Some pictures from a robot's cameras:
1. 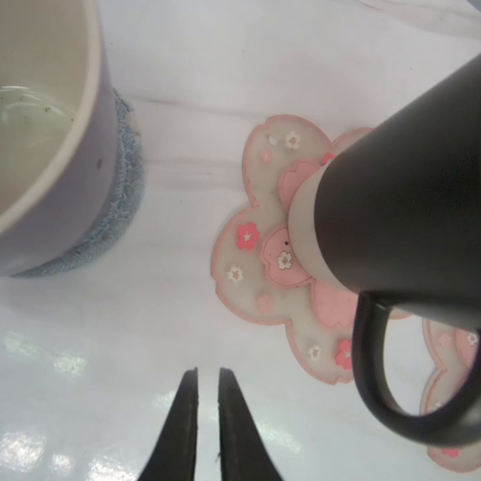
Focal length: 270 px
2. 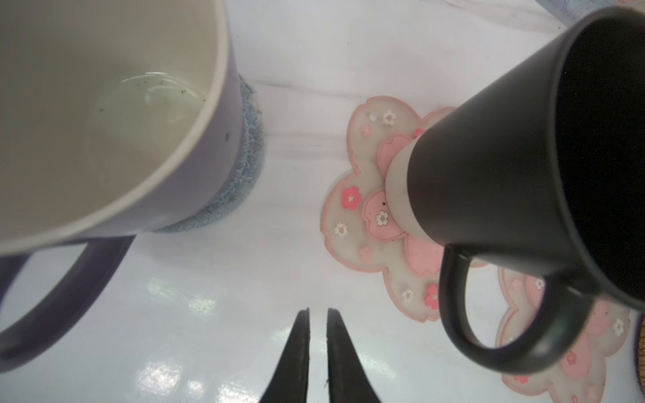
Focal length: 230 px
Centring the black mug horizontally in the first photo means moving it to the left.
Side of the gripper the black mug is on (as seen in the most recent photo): right
